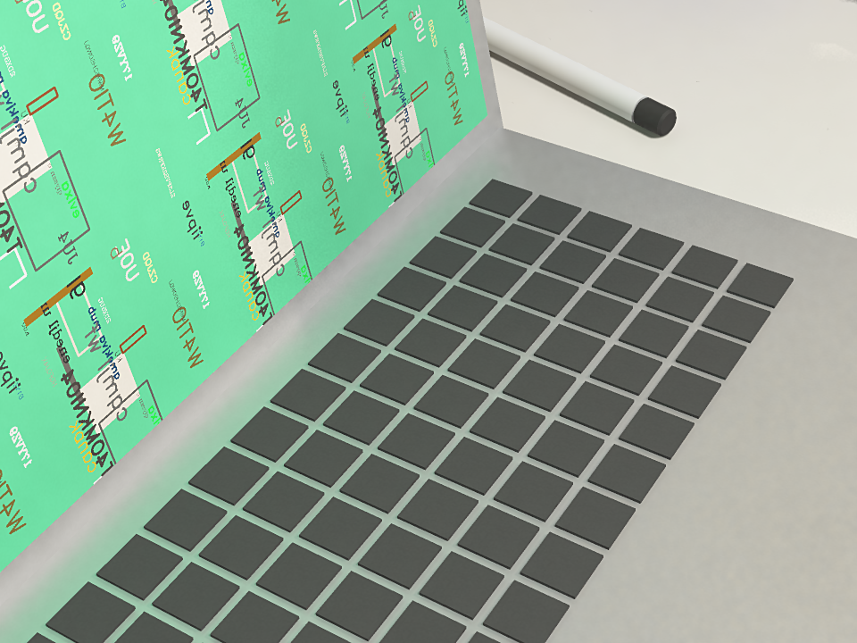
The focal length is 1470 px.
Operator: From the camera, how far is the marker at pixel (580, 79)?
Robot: around 570 millimeters
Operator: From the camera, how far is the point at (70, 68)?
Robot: around 366 millimeters
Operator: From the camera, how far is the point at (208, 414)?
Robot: around 430 millimeters
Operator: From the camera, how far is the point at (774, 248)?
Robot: around 482 millimeters
